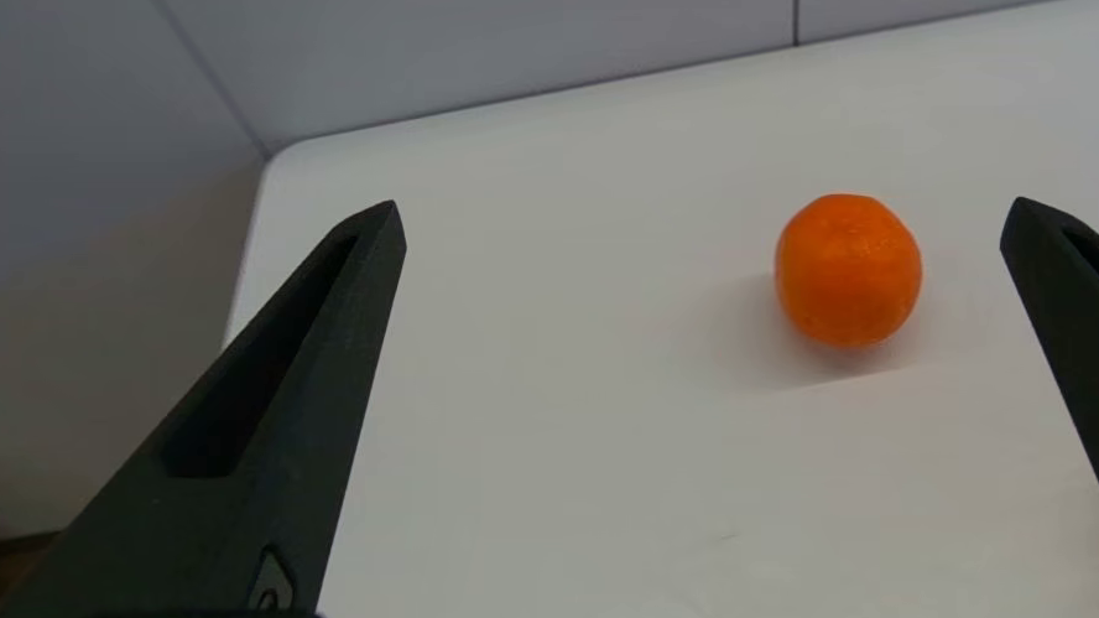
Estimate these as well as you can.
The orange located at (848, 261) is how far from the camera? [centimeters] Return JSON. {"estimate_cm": 37.5}
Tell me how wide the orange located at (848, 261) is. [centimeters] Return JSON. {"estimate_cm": 6.9}
